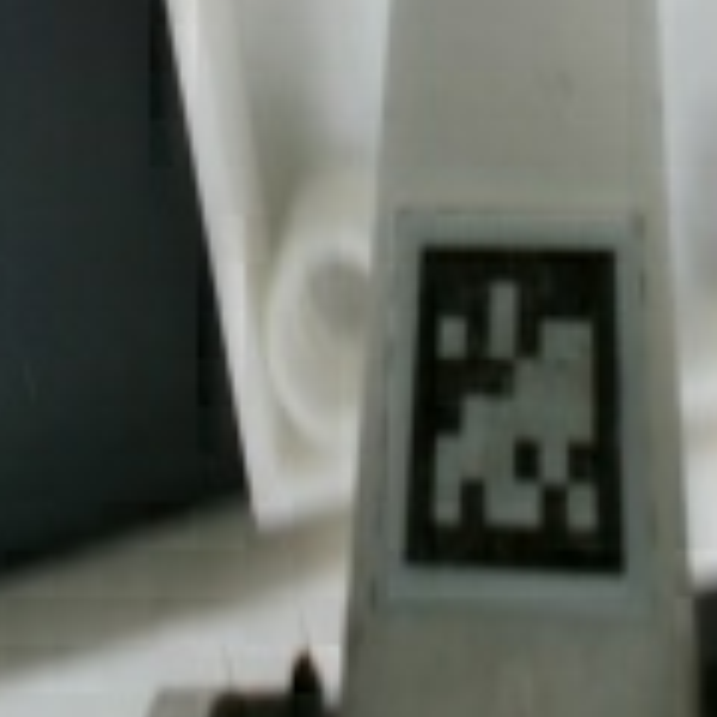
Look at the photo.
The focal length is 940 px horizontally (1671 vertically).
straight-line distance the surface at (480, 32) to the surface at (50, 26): 168 millimeters.
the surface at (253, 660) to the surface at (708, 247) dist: 127 millimeters.
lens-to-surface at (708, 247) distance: 230 millimeters.
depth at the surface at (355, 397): 225 millimeters.
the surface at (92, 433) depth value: 262 millimeters.
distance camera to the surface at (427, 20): 92 millimeters.
